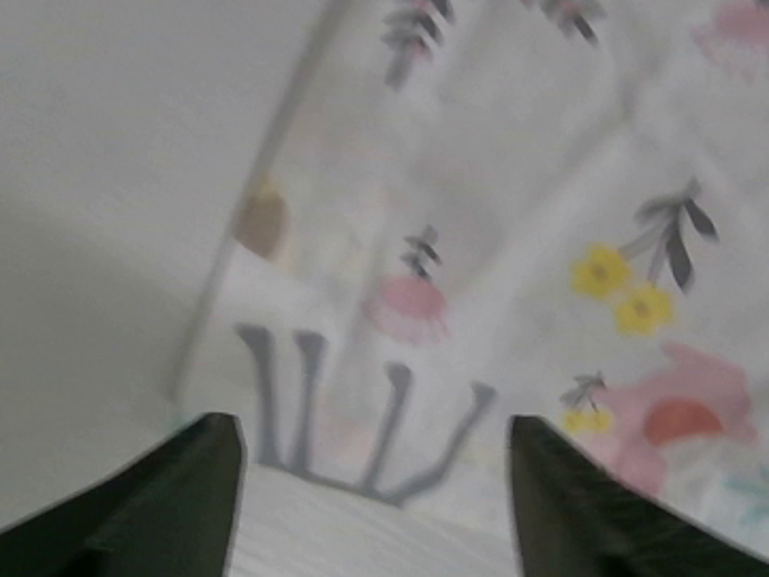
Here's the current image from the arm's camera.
<question>Project the fingertip-to-animal-and-leaf patterned cloth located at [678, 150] vector onto the approach axis: how long is it?</question>
<answer>9.6 centimeters</answer>
<question>Tell me the sideways offset of the animal-and-leaf patterned cloth relative to the end effector.</question>
<answer>right by 8.0 centimeters</answer>
